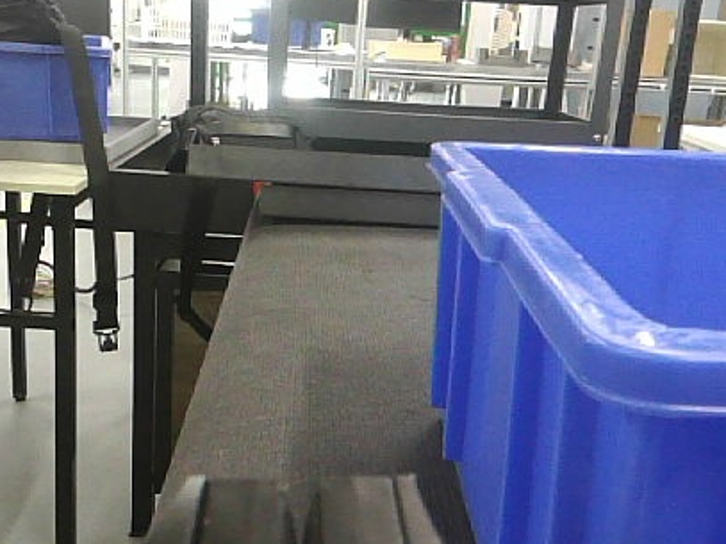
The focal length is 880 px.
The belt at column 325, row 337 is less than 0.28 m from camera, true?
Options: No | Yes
No
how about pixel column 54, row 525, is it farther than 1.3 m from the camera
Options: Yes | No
Yes
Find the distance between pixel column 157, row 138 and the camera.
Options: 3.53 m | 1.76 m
1.76 m
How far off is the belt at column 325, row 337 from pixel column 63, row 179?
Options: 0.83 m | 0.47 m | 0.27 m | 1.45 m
0.83 m
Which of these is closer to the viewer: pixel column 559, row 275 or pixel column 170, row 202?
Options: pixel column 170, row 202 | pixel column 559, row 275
pixel column 559, row 275
